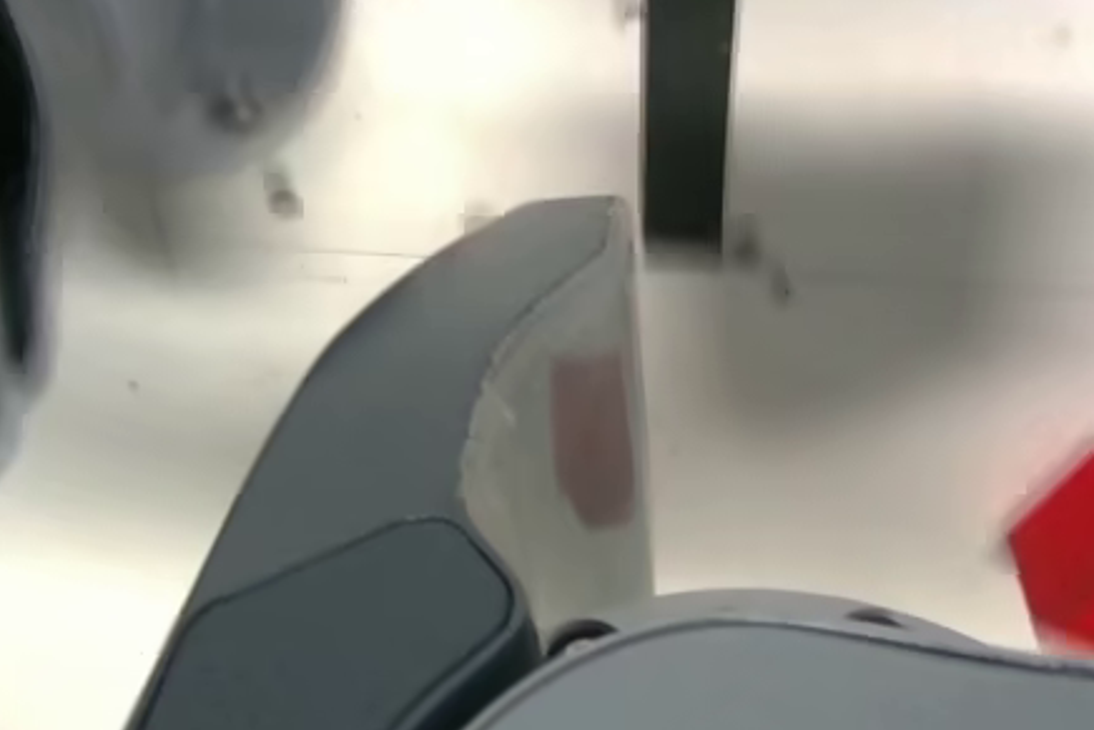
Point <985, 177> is 0.0 cm above the table.
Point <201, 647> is 16.7 cm above the table.
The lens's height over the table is 20.6 cm.
